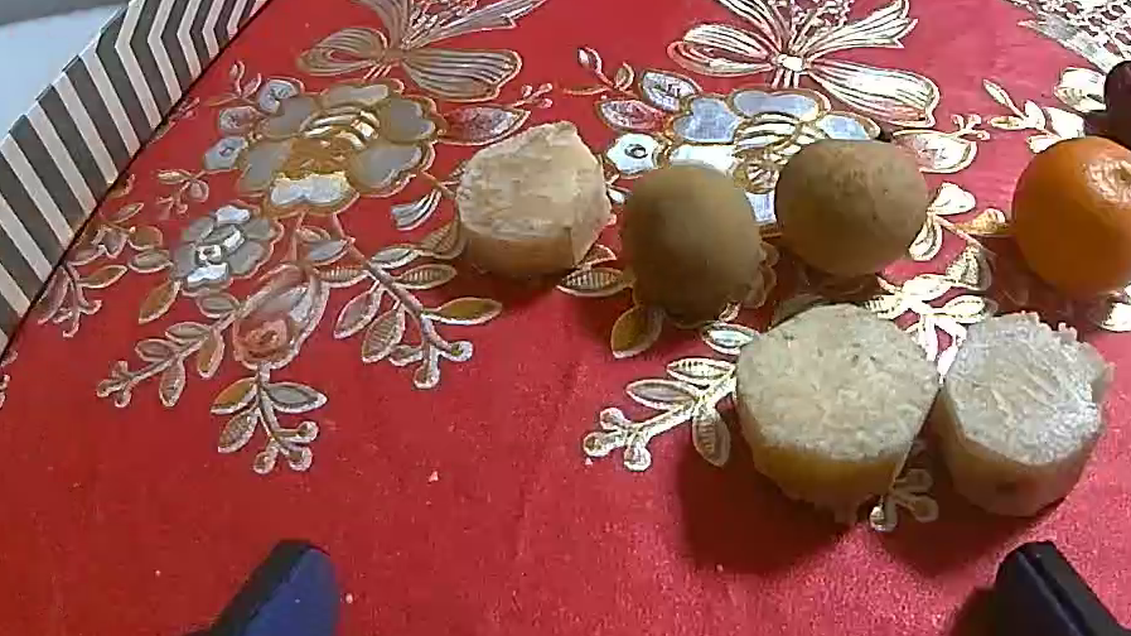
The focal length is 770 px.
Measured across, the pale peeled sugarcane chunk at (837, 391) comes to 3 centimeters.
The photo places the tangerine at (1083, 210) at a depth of 13 centimeters.
